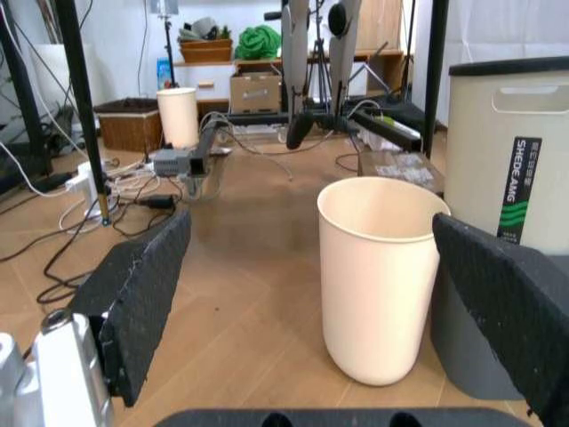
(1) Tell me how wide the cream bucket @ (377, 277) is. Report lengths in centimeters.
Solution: ~19 cm.
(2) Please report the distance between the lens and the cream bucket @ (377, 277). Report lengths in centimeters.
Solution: ~45 cm.
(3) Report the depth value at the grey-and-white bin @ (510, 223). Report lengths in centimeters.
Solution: ~42 cm.
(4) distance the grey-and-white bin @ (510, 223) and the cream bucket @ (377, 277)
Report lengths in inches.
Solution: ~8 in.
